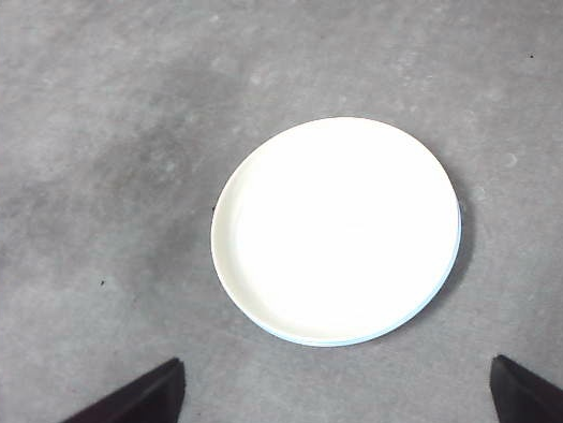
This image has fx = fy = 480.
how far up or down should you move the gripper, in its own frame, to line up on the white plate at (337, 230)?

6cm down

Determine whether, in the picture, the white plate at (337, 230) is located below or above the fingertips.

above

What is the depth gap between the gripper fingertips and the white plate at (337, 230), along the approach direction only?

approximately 29cm

